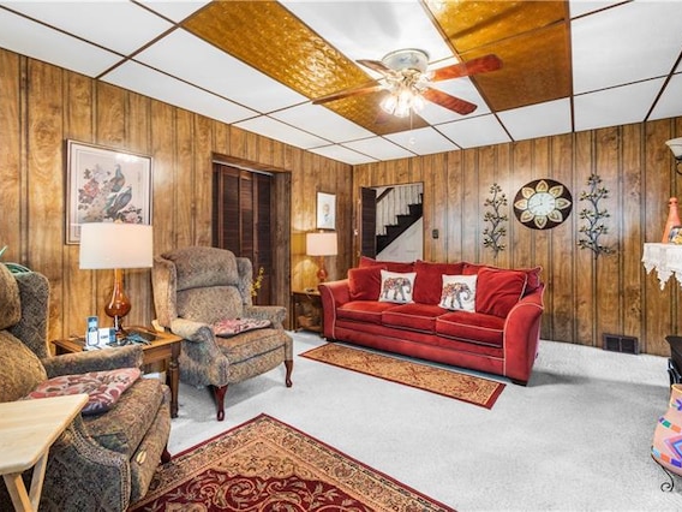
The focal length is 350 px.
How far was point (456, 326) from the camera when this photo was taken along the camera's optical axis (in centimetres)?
332

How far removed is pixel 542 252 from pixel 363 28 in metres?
3.62

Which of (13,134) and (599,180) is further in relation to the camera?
(599,180)

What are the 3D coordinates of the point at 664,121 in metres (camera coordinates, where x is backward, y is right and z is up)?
(-3.74, 3.49, 1.44)

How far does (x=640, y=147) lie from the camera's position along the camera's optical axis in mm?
3862

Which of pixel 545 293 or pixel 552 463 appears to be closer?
pixel 552 463

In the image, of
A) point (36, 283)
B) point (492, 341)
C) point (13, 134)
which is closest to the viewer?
point (36, 283)

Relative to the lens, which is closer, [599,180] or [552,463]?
[552,463]

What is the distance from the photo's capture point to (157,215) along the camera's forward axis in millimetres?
3316

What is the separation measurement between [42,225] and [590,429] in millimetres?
4077

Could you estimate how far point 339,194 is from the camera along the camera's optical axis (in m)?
5.70

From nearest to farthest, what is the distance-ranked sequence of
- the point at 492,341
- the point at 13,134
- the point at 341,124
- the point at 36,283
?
the point at 36,283
the point at 13,134
the point at 492,341
the point at 341,124

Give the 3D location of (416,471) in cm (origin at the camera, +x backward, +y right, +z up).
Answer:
(-187, 40, -115)

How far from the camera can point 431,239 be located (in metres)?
5.28

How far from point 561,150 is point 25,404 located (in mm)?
5204

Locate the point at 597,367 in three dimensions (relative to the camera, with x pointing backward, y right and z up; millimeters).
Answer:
(-3431, 2532, -1097)

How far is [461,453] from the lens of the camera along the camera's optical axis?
2018 mm

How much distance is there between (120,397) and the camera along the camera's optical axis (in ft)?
5.33

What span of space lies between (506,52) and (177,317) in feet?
10.4

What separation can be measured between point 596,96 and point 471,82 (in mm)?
1287

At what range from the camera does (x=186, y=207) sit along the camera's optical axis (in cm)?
355

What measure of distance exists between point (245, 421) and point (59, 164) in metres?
2.38

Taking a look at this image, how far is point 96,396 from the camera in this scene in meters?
1.54
